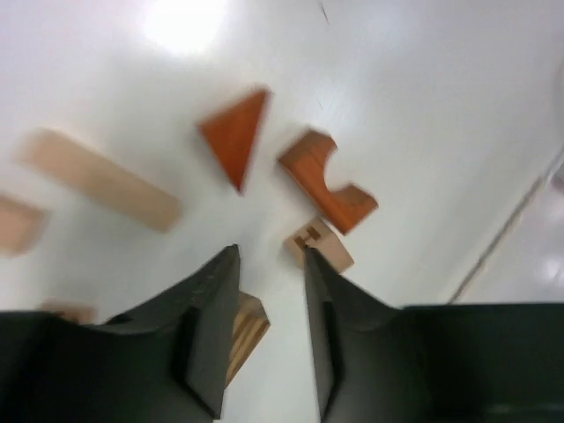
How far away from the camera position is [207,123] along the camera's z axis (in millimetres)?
169

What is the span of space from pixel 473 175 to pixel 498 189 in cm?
3.2

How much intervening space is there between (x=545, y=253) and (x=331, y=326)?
1.115 ft

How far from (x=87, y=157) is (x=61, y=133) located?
1.6 cm

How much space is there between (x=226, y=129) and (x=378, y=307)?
0.396 feet

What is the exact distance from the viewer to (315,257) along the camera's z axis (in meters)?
0.127

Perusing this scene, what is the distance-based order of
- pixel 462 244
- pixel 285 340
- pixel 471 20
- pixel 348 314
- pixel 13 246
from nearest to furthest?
1. pixel 348 314
2. pixel 13 246
3. pixel 471 20
4. pixel 285 340
5. pixel 462 244

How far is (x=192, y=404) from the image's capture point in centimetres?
8.0

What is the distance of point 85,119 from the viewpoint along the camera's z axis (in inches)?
6.92

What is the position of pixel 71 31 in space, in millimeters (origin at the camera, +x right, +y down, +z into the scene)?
(-101, -85, 161)

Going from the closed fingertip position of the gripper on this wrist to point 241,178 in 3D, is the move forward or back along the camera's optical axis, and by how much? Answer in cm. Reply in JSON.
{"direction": "forward", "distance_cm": 3.2}

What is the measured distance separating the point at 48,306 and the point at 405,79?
261 mm

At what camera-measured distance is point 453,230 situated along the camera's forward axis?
281 mm

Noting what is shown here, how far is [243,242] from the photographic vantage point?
0.749ft

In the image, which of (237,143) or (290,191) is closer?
(237,143)

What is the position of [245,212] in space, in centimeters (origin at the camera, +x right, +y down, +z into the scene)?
(-2.5, 0.1, 22.1)

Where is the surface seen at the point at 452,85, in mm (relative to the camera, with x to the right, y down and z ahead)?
(114, -86, 234)

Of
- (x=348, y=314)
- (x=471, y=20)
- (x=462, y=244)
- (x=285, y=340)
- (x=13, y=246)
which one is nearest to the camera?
(x=348, y=314)

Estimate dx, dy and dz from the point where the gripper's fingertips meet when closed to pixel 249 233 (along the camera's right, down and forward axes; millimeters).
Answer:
(-17, -5, 78)

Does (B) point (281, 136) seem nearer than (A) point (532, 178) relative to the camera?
Yes

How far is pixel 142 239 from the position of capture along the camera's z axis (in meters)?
0.207

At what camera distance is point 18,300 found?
198 millimetres

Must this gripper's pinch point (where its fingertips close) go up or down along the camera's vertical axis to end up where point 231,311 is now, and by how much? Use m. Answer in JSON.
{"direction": "down", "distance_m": 0.020}

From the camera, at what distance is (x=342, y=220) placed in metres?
0.208

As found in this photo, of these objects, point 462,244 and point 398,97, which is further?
point 462,244

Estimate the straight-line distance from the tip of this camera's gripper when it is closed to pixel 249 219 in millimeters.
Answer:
77

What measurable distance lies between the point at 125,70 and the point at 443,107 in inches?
7.92
